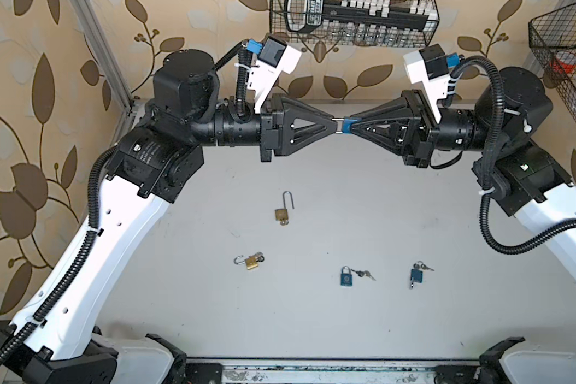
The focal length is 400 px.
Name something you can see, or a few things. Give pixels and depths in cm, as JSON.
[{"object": "black socket tool set", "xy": [364, 23], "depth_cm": 87.4}, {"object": "small brass padlock", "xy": [251, 263], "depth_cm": 90.4}, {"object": "open brass padlock", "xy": [281, 215], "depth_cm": 98.2}]
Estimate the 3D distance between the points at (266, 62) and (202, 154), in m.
0.134
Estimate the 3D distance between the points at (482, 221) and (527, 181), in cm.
7.1
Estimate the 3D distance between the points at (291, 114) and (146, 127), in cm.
17.4
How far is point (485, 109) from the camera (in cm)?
48.9
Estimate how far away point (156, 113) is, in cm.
46.5
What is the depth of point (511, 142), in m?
0.489
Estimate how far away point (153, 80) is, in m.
0.431
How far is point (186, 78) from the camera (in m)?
0.432
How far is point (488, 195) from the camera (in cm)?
49.3
